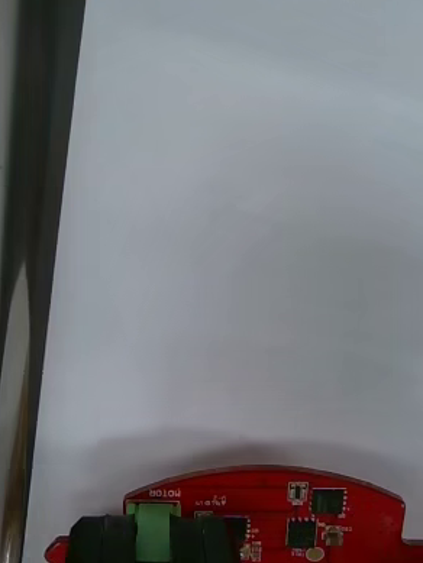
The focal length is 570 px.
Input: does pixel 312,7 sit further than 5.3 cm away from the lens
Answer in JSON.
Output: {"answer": true}
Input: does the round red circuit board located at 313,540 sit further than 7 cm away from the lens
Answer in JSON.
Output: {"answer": true}
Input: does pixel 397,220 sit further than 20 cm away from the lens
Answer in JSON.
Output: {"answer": false}
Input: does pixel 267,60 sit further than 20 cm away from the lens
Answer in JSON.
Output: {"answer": false}
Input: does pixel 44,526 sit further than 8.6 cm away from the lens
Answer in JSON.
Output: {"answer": true}
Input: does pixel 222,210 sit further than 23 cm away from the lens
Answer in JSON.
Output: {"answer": false}
